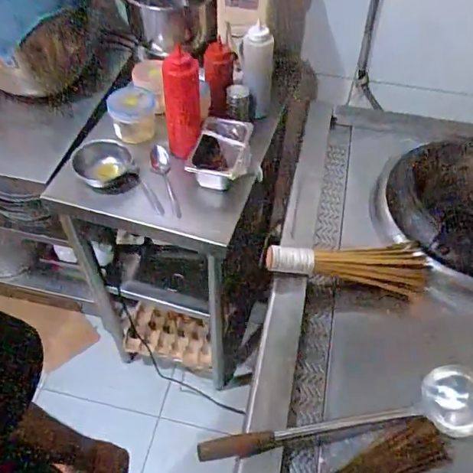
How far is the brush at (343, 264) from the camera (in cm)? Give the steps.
Edge pixels: (267, 247), (427, 279)
Real size parallel to the image plane ~ 31.5 cm
Size in the image = sqrt((427 - 267)**2 + (279 - 247)**2) = 163 px
Focal length ~ 470 px
Distance from the camera = focal length * real size / size in the image = 470 * 31.5 / 163 = 90.8 cm
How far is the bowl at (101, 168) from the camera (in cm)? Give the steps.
Edge pixels: (72, 167), (137, 167)
Real size parallel to the image plane ~ 13.7 cm
Size in the image = 137 - 72 = 65 px
Distance from the camera = focal length * real size / size in the image = 470 * 13.7 / 65 = 99.1 cm
